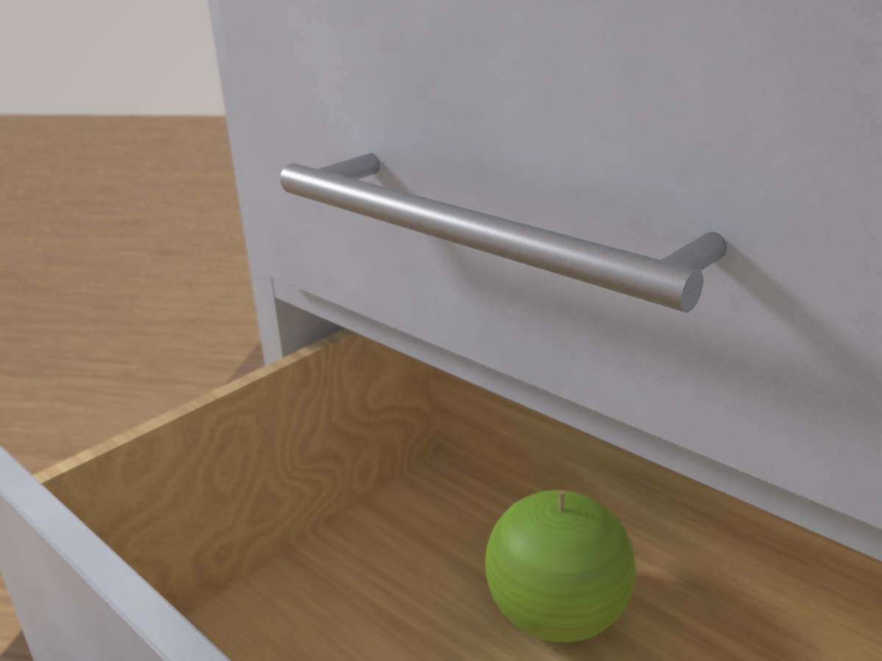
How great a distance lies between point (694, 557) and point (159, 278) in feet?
9.336

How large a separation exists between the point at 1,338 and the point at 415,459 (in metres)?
2.518

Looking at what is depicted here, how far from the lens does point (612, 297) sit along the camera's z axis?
0.260 meters

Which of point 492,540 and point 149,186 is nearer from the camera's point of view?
point 492,540

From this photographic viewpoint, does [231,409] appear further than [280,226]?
Yes

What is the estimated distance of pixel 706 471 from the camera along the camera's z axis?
274mm

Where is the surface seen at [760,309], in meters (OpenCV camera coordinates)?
(0.086, -0.006, 0.227)

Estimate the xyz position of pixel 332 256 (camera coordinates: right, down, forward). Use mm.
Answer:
(-46, -31, 355)

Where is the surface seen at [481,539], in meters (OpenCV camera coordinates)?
(0.022, 0.114, 0.458)

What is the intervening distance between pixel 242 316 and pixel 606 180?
100.46 inches

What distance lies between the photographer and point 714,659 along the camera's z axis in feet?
1.248

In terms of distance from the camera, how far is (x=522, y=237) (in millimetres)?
231

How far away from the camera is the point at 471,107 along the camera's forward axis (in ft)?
0.892

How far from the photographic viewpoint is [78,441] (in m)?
2.100

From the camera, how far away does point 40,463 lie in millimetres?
2025

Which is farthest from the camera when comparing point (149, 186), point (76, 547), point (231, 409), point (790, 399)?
point (149, 186)

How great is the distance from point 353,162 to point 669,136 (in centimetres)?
12.2

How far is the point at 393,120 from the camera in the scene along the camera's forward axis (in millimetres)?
299

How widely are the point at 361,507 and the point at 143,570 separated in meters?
0.134

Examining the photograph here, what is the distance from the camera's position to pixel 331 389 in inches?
17.50

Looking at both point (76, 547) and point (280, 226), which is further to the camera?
point (280, 226)

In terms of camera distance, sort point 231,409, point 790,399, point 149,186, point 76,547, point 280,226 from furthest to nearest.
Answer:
point 149,186 > point 231,409 > point 280,226 > point 76,547 > point 790,399

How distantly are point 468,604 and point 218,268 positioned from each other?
2.802m
